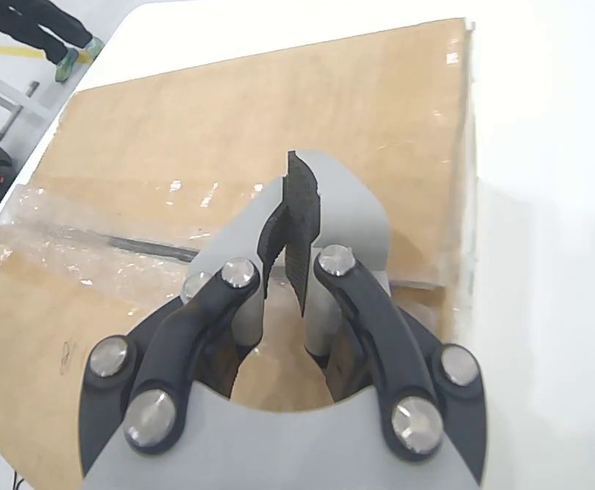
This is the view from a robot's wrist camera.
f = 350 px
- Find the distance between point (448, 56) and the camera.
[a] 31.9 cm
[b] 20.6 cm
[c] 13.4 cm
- c
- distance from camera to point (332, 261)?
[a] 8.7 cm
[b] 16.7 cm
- a
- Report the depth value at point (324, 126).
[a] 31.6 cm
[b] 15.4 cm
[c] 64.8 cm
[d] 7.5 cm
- b
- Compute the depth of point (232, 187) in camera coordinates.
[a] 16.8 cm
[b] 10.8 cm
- a
